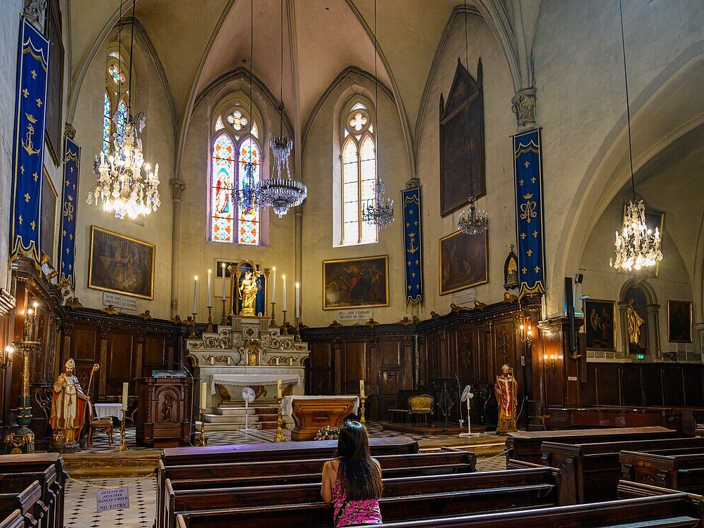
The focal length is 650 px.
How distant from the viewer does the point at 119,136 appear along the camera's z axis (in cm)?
996

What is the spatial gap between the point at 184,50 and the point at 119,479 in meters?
14.3

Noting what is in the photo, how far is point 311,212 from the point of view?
22.3m

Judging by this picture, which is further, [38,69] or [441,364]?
[441,364]

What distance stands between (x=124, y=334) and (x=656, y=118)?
14157 mm

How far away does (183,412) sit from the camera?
12033 mm

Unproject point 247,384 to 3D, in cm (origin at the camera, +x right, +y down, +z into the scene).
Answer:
(-281, 322, 1744)

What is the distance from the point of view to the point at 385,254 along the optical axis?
21.0m

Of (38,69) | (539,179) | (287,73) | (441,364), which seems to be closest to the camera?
(38,69)

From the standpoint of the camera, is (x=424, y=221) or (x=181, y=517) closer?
(x=181, y=517)

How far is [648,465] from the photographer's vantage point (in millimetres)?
6015

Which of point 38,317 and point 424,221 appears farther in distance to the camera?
point 424,221

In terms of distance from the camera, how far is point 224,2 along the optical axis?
19189 millimetres

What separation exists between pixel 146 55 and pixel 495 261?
40.2 feet

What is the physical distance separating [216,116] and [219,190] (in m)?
2.65

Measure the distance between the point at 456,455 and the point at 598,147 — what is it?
959cm

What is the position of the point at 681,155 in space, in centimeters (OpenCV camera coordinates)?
(860, -283, 1711)

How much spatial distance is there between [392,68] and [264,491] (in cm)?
1800

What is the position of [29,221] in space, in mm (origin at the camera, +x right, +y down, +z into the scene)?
(-5268, -700, 10568)

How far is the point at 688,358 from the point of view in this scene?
17819 millimetres

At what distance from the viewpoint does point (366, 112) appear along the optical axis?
74.3ft

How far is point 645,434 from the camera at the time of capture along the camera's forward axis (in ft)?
29.0

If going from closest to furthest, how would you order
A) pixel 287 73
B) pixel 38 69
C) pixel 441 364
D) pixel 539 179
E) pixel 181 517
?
pixel 181 517 → pixel 38 69 → pixel 539 179 → pixel 441 364 → pixel 287 73
